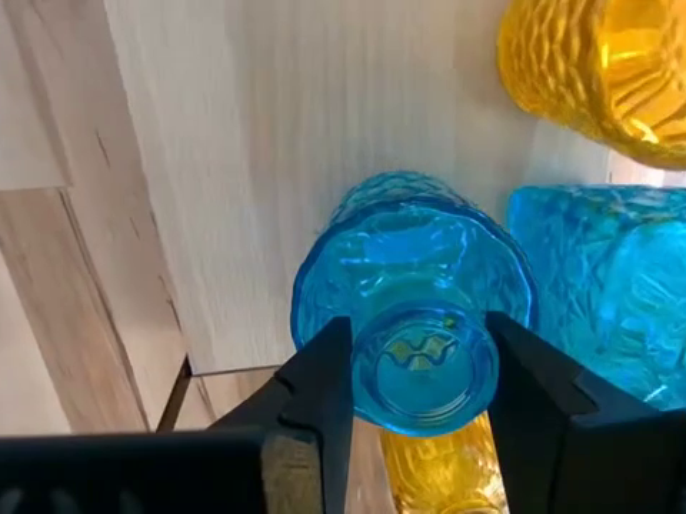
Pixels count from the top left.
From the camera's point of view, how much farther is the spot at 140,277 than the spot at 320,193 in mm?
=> 55 mm
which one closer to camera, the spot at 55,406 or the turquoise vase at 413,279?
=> The turquoise vase at 413,279
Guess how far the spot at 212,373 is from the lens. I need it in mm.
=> 225 mm
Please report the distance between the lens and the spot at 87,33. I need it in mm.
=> 208 mm
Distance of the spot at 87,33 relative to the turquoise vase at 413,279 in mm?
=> 191 mm
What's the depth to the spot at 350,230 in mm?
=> 111 mm
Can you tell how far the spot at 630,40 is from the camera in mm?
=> 107 mm
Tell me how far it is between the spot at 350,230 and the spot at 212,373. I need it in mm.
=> 145 mm
